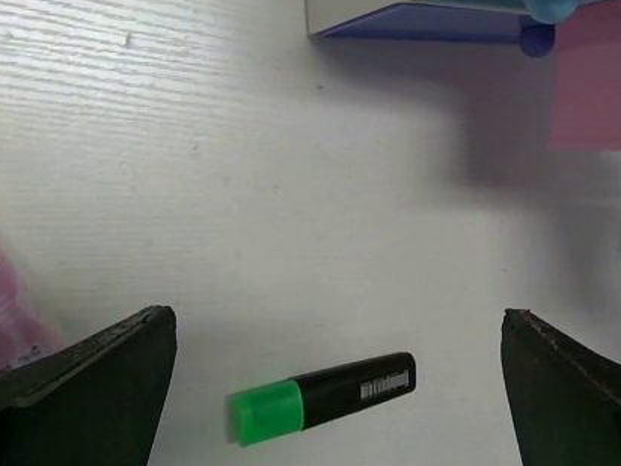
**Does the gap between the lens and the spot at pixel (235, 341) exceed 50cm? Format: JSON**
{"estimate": false}

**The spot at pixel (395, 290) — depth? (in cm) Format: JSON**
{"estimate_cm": 32.9}

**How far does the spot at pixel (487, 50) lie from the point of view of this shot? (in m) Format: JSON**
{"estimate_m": 0.338}

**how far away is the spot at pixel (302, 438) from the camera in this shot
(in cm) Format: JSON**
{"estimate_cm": 31.4}

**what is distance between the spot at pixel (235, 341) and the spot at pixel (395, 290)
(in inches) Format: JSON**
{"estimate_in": 3.7}

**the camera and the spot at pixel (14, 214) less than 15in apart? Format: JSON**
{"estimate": true}

